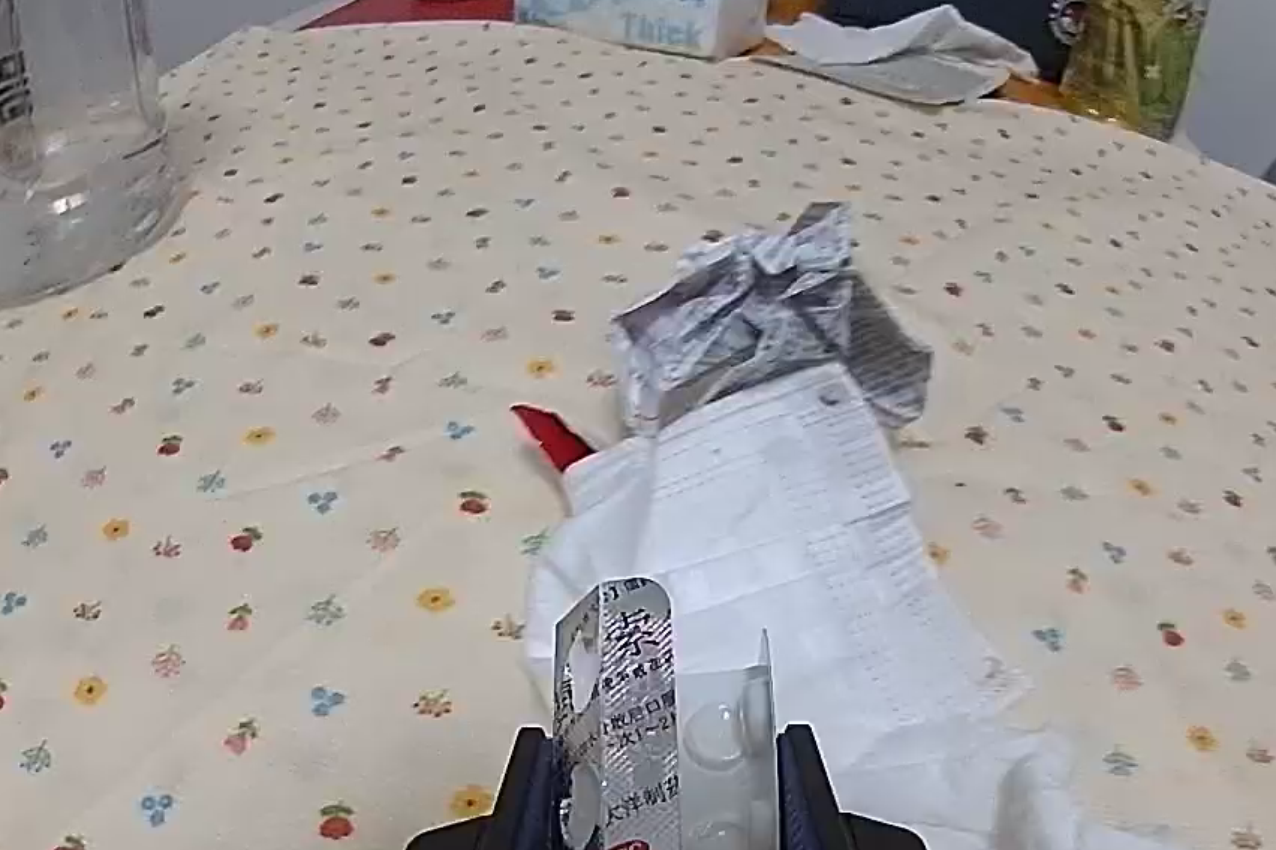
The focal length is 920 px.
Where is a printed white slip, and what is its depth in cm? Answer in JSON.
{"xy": [781, 524], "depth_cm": 19.5}
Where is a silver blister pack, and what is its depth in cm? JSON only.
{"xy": [646, 734], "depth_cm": 10.7}
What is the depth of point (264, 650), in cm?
18.3
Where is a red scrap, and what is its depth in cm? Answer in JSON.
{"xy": [544, 434], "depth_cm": 21.5}
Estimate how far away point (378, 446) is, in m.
0.23
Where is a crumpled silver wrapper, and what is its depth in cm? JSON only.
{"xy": [766, 315], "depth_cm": 19.9}
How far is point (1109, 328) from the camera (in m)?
0.31
